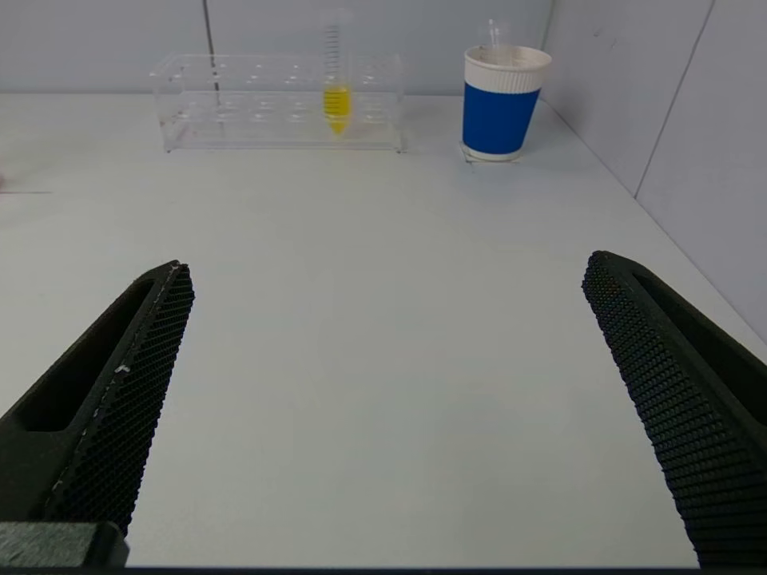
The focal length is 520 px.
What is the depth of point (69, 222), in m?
0.41
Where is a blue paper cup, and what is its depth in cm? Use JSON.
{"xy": [506, 69], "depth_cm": 44.1}
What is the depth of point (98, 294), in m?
0.34
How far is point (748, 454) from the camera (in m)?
0.07
